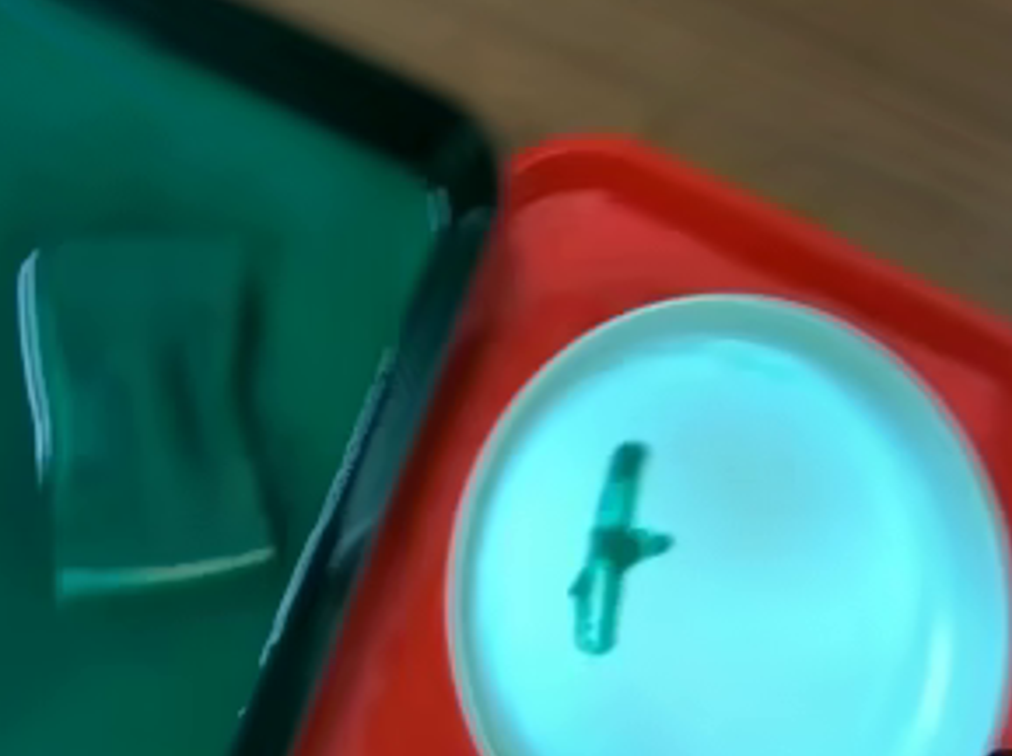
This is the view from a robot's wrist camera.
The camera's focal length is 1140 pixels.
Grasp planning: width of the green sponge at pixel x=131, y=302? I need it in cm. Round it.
roughly 6 cm

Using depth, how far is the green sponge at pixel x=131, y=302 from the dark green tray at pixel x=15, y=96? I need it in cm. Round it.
roughly 7 cm

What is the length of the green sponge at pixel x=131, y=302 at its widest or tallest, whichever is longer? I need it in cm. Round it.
roughly 10 cm

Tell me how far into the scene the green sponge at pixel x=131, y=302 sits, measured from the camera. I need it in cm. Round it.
roughly 32 cm

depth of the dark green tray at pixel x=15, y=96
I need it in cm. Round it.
roughly 32 cm

